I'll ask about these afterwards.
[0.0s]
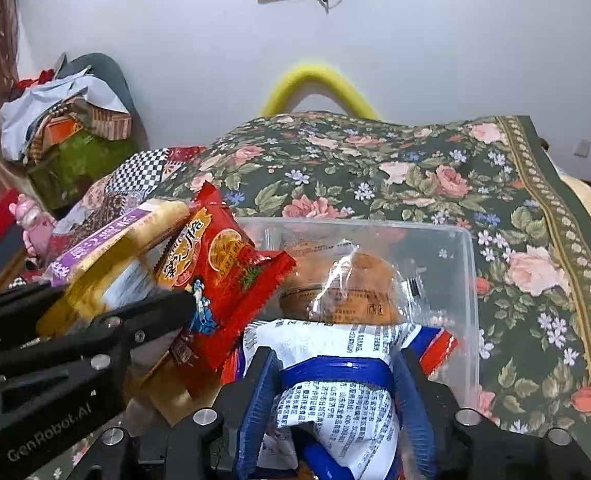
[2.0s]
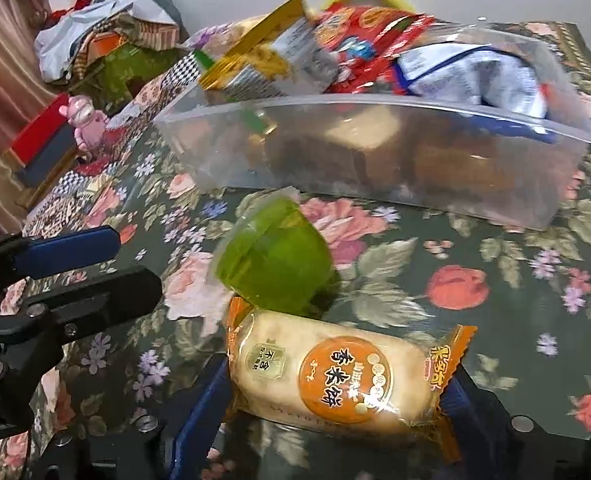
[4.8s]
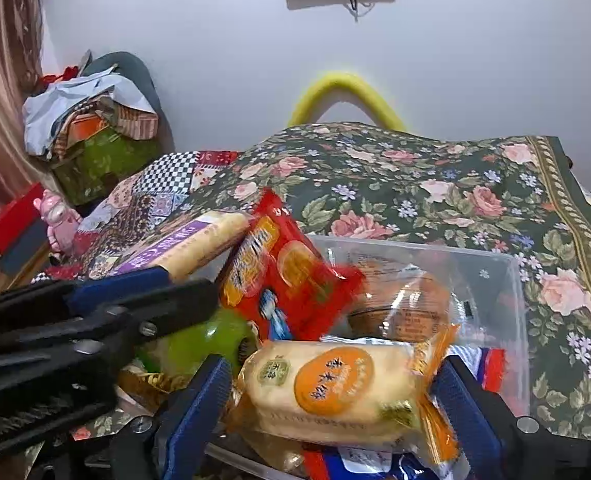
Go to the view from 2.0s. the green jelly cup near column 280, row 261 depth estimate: 12.5 cm.
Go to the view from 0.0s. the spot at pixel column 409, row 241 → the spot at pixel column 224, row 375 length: 12.6 cm.
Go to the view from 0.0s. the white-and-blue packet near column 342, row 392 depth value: 8.9 cm.
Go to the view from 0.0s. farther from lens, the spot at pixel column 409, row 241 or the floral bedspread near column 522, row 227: The floral bedspread near column 522, row 227.
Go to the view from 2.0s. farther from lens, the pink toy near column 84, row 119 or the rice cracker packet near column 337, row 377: The pink toy.
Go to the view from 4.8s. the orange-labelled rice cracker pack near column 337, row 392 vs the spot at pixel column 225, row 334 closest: The orange-labelled rice cracker pack near column 337, row 392.
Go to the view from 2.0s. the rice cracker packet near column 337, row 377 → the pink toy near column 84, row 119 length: 104.7 cm.
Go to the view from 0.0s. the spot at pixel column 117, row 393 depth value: 7.8 cm.
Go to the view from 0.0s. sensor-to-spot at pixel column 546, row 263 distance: 20.4 cm.
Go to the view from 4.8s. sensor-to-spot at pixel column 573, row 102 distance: 86.5 cm.
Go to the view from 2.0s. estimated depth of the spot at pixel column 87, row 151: 83.6 cm.
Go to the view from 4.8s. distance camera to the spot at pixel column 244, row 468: 11.0 cm.
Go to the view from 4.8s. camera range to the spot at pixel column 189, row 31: 117.6 cm.
